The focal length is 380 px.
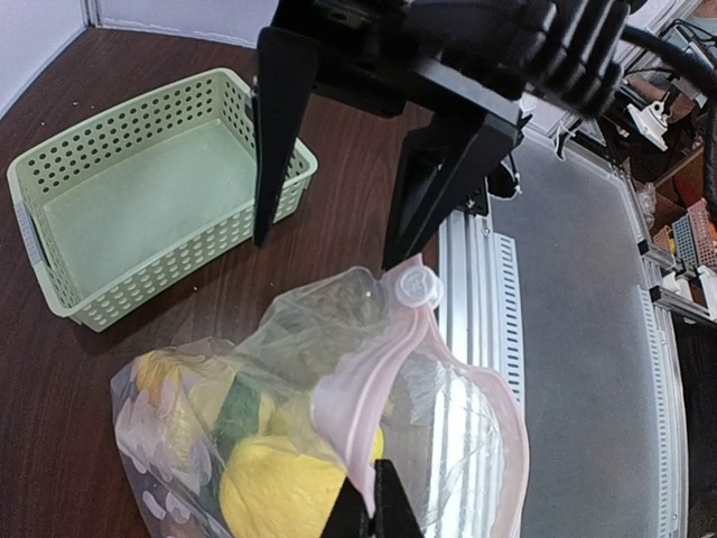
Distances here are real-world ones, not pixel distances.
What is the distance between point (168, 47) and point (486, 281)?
0.642m

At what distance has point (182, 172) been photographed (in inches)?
16.26

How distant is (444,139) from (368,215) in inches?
12.83

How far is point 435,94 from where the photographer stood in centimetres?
12.5

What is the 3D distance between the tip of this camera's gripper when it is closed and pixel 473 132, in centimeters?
12.1

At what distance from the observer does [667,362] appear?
1.841 feet

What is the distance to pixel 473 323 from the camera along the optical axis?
45.4 cm

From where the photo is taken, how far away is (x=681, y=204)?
1.790 metres

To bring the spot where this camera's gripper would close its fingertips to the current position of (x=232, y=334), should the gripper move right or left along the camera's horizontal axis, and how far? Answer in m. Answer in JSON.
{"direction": "left", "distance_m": 0.137}

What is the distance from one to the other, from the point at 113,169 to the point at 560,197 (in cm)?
72.2

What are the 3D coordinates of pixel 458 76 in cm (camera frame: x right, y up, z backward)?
(3.3, 7.3, -12.0)

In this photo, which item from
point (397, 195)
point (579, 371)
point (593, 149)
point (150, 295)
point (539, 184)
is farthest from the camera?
point (593, 149)

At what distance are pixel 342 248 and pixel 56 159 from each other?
1.175 ft

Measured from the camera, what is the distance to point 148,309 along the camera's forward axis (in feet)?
1.118

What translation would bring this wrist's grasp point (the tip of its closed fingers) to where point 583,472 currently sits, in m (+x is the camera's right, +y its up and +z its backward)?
(0.293, -0.209, -0.320)

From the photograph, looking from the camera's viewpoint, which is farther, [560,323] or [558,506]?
[560,323]

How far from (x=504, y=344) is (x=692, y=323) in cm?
63.3

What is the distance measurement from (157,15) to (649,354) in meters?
1.113

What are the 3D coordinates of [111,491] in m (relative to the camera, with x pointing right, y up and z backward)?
(-0.239, -0.196, -0.257)

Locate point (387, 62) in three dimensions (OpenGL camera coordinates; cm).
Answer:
(0.6, 7.2, -11.0)

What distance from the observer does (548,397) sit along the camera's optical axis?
0.444 metres

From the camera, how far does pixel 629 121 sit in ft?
3.209

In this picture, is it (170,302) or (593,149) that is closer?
(170,302)

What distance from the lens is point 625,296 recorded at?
58.7 cm

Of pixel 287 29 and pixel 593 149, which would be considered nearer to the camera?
pixel 287 29

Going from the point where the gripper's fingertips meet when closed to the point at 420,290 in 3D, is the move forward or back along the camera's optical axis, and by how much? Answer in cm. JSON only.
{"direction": "forward", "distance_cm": 3.3}

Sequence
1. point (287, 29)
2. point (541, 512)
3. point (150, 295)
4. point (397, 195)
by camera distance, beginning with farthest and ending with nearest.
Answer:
point (541, 512) > point (150, 295) > point (397, 195) > point (287, 29)
